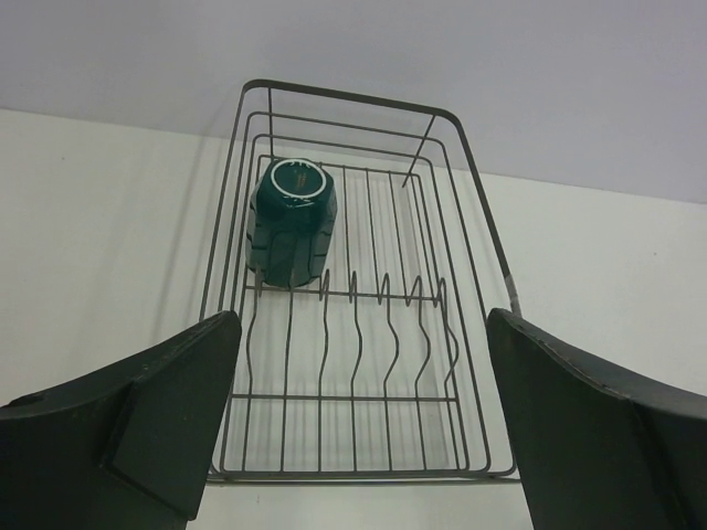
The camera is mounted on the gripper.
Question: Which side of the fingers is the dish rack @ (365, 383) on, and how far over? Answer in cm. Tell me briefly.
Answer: About 0.4 centimeters to the right, I think.

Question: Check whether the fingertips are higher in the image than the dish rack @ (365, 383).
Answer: Yes.

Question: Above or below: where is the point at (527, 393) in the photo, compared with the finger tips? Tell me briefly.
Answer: The point at (527, 393) appears below the finger tips in the photo.

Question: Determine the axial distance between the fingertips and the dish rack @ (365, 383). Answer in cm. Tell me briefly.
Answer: Approximately 9.8 centimeters.

